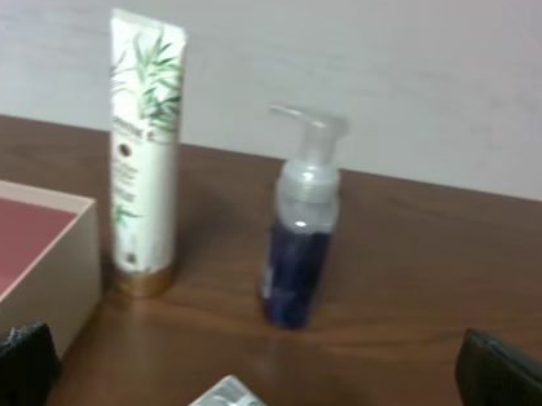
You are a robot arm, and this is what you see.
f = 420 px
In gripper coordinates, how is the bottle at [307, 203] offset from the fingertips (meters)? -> 0.038 right / 0.045 down / 0.188 forward
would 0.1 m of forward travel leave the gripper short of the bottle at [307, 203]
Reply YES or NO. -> YES
